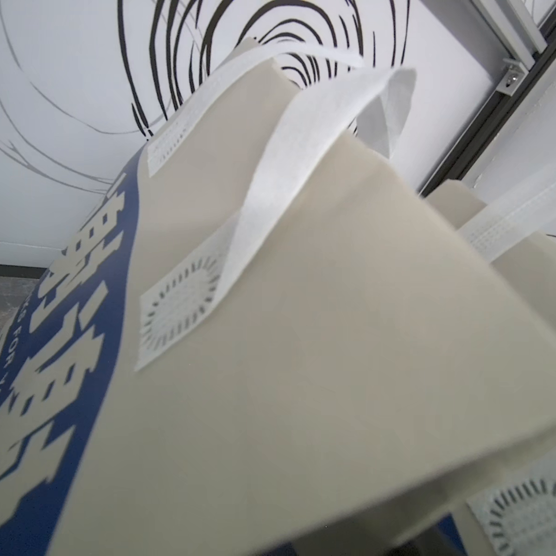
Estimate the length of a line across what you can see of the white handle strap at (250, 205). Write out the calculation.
True size ≈ 8.2 cm
Edges: (141, 321), (381, 69)
Size in the image = sqrt((381 - 141)^2 + (321 - 69)^2) = 348 px
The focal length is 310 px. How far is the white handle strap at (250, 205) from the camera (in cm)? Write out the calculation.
Distance from the camera = focal length * true size / size in the image = 310 * 8.2 / 348 = 7.3 cm
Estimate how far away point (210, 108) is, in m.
0.12
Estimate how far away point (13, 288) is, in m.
0.29
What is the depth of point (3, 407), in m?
0.12
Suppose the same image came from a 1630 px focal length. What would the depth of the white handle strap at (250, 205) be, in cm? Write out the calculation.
Distance from the camera = focal length * true size / size in the image = 1630 * 8.2 / 348 = 38.4 cm
